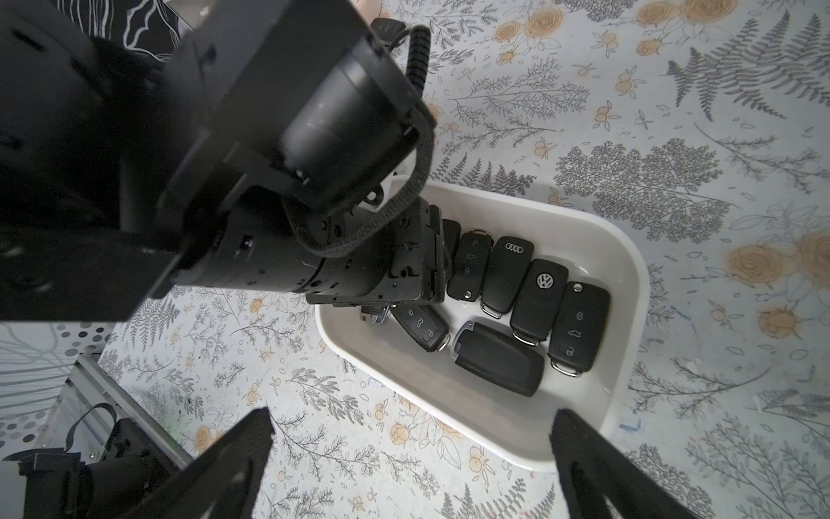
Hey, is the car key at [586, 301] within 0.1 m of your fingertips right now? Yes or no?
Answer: no
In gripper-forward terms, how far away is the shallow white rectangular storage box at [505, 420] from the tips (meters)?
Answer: 0.093 m
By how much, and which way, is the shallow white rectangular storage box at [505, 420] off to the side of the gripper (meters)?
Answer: right by 0.075 m
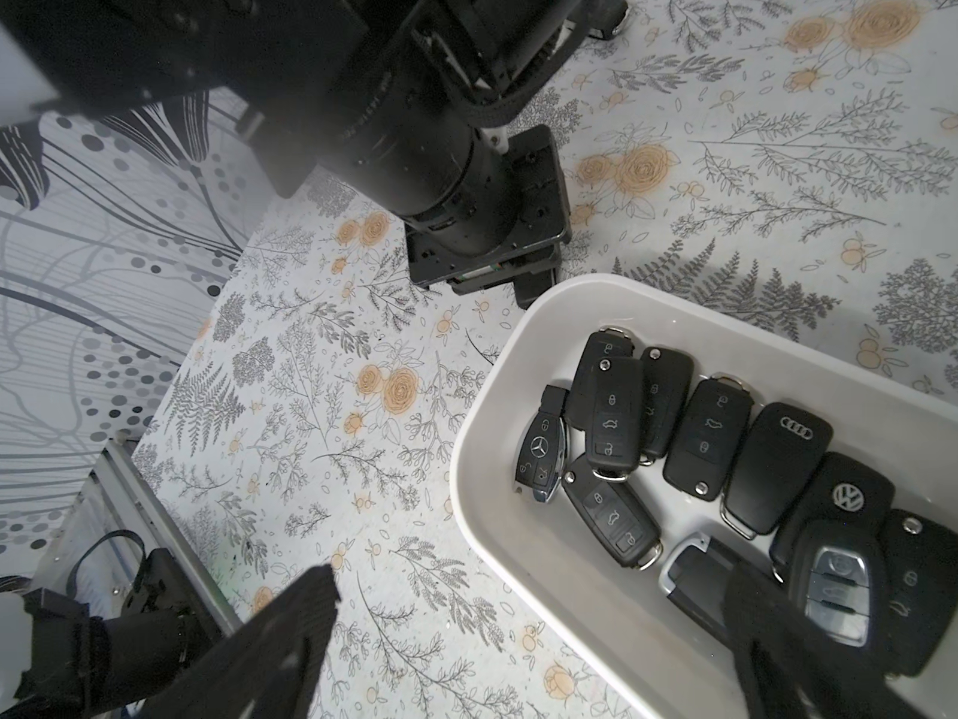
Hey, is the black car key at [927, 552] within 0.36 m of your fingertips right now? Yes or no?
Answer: yes
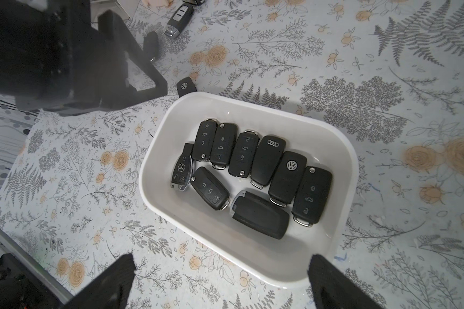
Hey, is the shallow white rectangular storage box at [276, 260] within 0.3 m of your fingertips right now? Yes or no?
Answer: yes
